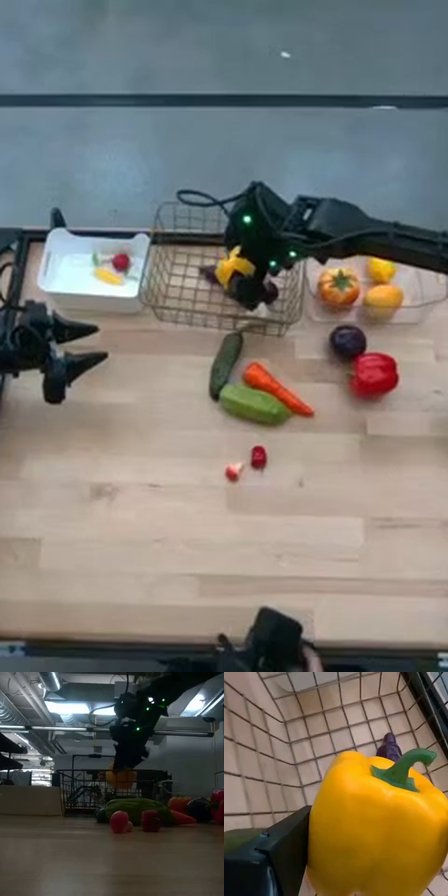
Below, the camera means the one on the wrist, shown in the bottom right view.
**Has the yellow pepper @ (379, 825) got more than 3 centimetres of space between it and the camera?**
yep

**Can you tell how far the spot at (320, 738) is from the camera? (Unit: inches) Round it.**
About 10 inches from the camera.

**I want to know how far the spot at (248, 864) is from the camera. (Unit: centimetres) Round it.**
6 centimetres, roughly.

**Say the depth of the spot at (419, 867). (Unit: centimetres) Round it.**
Looks like 8 centimetres.

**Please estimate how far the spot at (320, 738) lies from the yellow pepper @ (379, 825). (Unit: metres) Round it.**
I'd say 0.20 metres.

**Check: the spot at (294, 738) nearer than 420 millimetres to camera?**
yep

